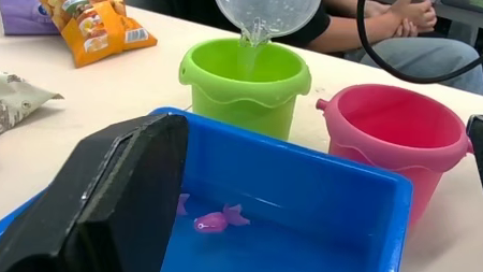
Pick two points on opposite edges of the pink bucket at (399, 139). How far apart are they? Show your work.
True size: about 10.5 cm
Edge pixels: (343, 90), (441, 175)
Size in pixels = sqrt((441 - 343)^2 + (175 - 90)^2) = 130 px
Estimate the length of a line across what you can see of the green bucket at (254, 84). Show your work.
True size: about 10.0 cm
Edge pixels: (181, 62), (295, 97)
Size in pixels = sqrt((295 - 181)^2 + (97 - 62)^2) = 119 px
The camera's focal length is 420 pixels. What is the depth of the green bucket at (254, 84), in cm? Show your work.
Distance = focal length * true size / size in pixels = 420 * 10.0 / 119 = 35.3 cm
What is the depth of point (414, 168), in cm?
29.1
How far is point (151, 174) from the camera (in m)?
0.073
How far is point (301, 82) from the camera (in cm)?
35.1
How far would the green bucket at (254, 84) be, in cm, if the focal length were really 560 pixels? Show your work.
Distance = focal length * true size / size in pixels = 560 * 10.0 / 119 = 47.1 cm
